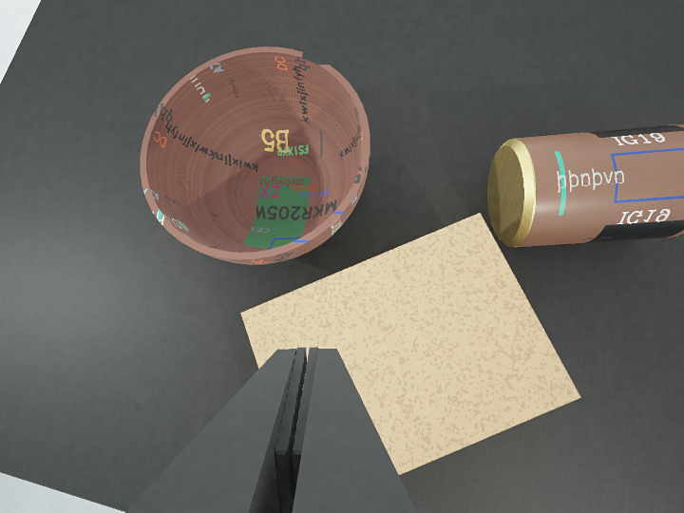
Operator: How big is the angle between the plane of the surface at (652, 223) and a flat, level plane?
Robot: 63 degrees.
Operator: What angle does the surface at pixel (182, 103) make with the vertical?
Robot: 4 degrees.
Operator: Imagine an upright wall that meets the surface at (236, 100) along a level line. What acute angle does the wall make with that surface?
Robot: 23 degrees.
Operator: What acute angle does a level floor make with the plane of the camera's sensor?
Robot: 14 degrees.
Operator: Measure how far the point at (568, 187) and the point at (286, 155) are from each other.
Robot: 21.2 centimeters.
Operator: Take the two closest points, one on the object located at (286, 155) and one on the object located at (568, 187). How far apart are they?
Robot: 9.1 centimeters.
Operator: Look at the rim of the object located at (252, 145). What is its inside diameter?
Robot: 14.4 centimeters.
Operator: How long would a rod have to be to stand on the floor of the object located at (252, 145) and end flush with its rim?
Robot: 7.2 centimeters.
